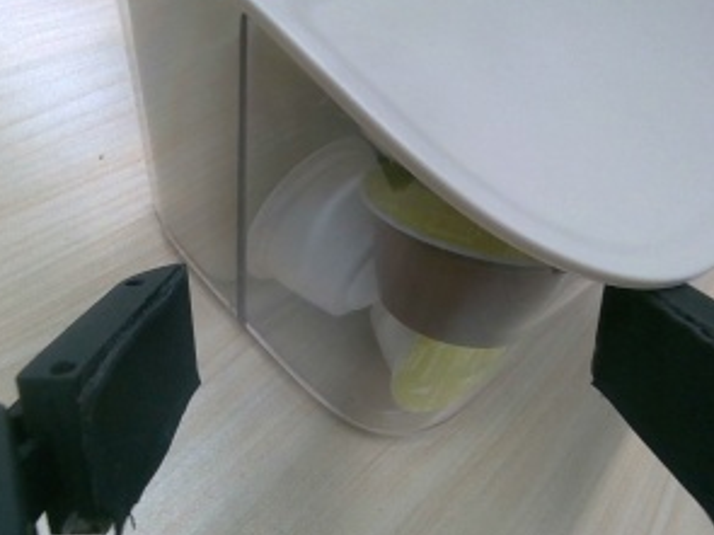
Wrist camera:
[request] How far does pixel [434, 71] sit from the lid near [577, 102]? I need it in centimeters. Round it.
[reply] 3 cm
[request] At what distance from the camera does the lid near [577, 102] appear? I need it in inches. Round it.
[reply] Roughly 4 in from the viewpoint.
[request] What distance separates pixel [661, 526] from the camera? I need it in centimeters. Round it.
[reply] Somewhere near 18 cm.
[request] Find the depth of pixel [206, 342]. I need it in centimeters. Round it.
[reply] That's 18 cm.
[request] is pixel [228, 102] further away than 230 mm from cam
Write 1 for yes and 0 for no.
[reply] 0
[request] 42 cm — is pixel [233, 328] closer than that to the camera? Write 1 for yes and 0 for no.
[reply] 1
